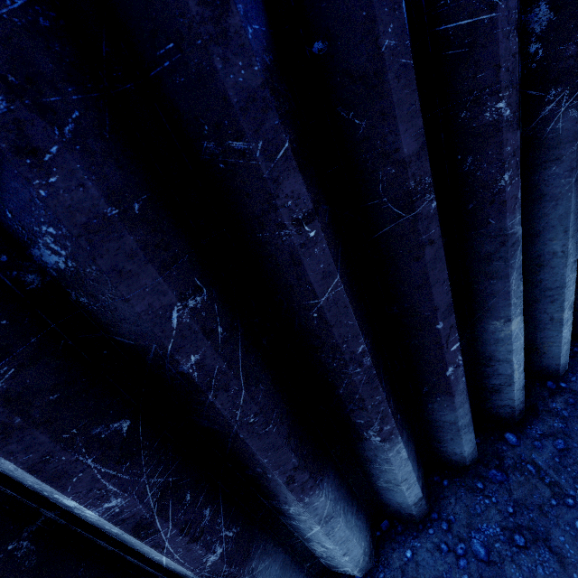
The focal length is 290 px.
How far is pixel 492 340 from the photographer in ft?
5.77

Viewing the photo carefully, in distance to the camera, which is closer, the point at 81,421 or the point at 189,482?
the point at 81,421

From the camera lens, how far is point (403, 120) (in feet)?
3.16

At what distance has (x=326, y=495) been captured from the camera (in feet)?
4.79

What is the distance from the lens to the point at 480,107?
3.75ft

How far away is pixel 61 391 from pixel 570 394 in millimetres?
3006

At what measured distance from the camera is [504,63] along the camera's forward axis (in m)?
1.06

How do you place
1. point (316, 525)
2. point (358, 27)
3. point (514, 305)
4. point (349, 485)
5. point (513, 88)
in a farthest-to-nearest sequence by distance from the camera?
point (349, 485) > point (514, 305) > point (316, 525) > point (513, 88) > point (358, 27)

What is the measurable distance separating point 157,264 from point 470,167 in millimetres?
1332

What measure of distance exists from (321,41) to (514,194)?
107 centimetres

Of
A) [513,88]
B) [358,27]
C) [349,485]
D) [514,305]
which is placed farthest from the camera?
[349,485]

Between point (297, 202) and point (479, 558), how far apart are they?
2318mm

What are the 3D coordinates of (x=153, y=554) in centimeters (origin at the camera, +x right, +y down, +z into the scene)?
(-55, 108, 117)

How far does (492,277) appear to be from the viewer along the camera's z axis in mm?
1530

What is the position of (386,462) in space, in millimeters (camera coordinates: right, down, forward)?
(538, 964, 1603)

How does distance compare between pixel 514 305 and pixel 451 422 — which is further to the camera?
pixel 451 422

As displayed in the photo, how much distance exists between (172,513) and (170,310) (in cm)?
84

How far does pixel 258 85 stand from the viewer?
0.76 metres

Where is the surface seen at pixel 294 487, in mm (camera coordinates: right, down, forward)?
(27, 900, 1312)

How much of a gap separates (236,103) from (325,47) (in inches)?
15.5

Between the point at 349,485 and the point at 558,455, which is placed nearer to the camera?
the point at 349,485

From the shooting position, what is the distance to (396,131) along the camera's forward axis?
3.20 feet

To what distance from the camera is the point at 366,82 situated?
92 centimetres
